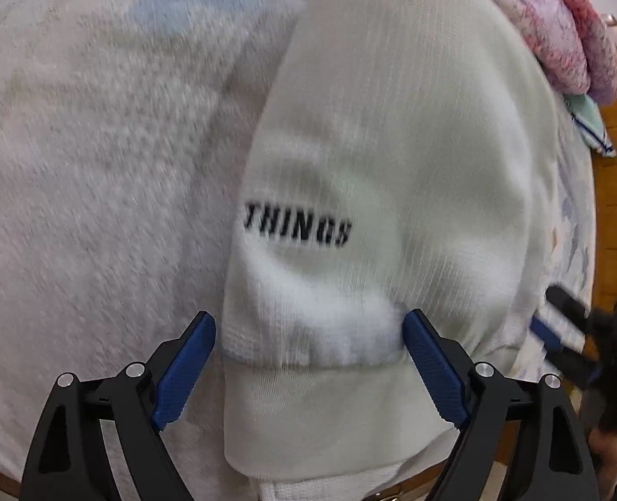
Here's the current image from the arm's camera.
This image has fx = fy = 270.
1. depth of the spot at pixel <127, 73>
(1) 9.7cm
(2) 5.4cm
(1)
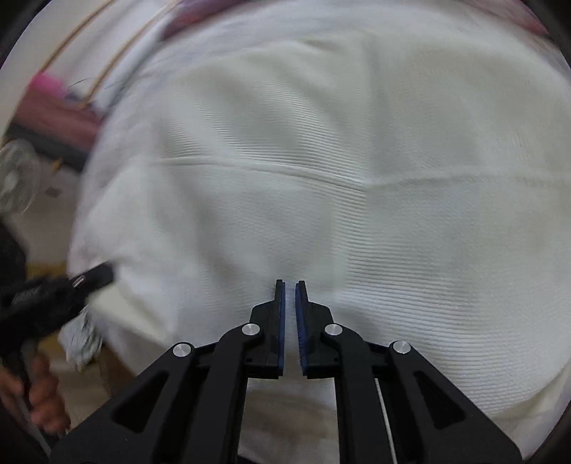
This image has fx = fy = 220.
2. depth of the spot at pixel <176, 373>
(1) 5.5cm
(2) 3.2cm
(1)
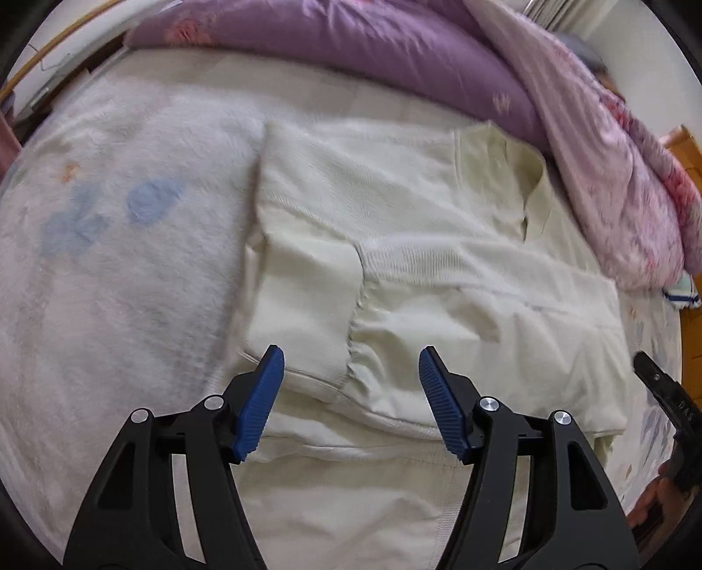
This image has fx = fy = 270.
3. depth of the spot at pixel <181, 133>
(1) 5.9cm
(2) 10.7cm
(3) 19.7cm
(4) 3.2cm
(3)
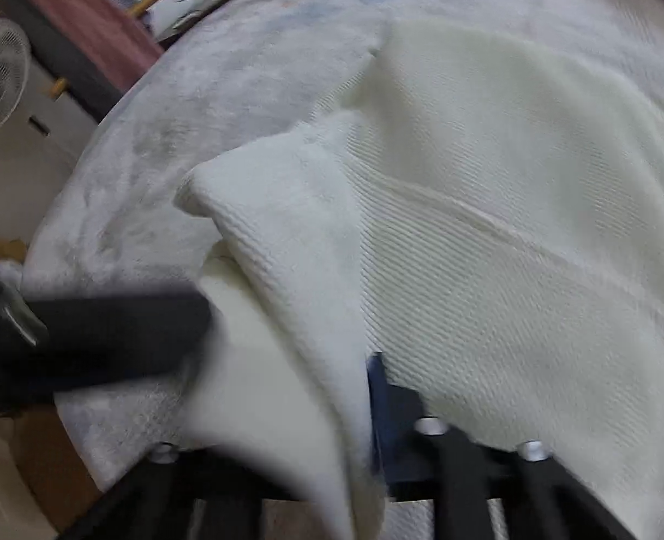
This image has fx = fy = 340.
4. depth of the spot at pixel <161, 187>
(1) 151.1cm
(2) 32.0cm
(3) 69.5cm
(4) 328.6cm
(2)
